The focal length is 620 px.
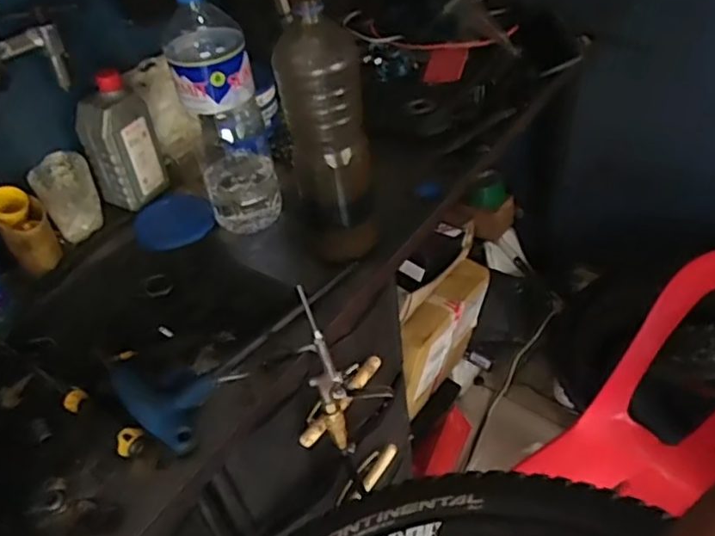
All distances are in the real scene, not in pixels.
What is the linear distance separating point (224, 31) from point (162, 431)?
1.396ft

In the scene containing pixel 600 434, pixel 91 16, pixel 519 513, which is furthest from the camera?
pixel 600 434

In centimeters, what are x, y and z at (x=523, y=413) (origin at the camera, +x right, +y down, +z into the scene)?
(40.7, 35.6, 152.7)

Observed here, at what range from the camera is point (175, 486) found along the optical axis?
0.567 m

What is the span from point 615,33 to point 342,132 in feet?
2.203

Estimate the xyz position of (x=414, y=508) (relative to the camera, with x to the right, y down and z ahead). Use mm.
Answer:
(63, 266, 693)

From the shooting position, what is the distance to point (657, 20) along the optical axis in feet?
3.255

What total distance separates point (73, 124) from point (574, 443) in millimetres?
889

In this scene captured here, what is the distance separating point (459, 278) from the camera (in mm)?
1237

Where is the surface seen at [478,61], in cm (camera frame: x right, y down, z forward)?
(20.0, -34.0, 102.0)

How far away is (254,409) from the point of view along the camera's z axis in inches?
24.39

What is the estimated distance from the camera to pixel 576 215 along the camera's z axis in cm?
130.0

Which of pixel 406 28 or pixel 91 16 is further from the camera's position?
pixel 406 28

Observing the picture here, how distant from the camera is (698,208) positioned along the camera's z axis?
115.8 centimetres

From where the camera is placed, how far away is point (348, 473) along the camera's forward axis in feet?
2.524

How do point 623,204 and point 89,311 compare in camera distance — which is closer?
point 89,311

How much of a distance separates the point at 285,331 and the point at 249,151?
27.6cm

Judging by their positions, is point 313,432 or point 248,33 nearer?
point 313,432

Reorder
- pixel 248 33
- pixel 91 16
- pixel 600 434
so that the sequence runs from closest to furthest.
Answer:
pixel 91 16 → pixel 248 33 → pixel 600 434

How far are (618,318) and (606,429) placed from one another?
25.4cm

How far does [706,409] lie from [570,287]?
38.0 cm

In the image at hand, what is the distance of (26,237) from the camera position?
0.730 metres

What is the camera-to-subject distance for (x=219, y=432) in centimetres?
60.0
